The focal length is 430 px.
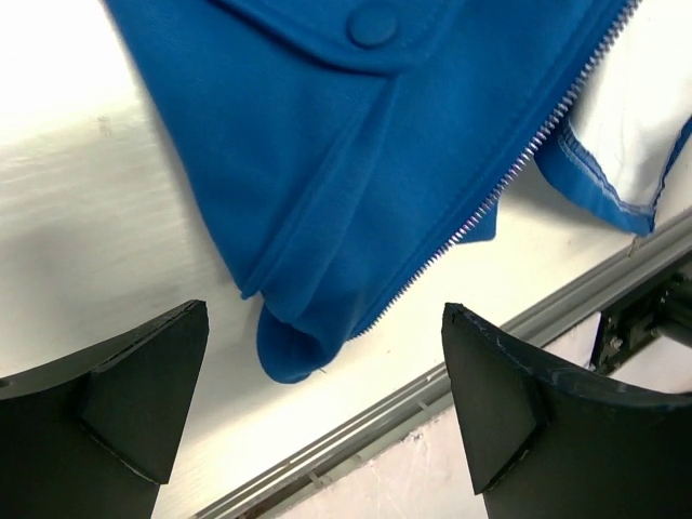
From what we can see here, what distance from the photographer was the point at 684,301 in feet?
1.336

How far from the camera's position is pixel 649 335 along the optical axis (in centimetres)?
47.2

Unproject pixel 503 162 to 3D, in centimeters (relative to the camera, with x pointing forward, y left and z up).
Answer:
(15.8, -6.2, 3.8)

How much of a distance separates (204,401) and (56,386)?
0.141 metres

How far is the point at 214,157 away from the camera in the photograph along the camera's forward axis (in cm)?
14.6

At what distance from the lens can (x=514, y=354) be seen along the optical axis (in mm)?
94

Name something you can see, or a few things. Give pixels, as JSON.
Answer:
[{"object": "zipper", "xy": [508, 178]}]

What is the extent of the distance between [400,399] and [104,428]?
22.9cm

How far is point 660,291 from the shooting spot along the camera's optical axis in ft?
1.373

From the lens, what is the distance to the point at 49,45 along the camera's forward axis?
12.8 centimetres

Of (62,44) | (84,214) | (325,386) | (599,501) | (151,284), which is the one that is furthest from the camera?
(325,386)

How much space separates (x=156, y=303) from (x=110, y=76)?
0.087m

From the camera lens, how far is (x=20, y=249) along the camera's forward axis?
0.144 metres

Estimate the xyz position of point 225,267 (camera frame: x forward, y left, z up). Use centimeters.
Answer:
(18.6, 4.9, -0.2)

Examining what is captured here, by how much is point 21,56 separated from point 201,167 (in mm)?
59

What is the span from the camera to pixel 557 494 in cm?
7.3

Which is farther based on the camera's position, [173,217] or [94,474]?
[173,217]

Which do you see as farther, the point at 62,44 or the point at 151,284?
the point at 151,284
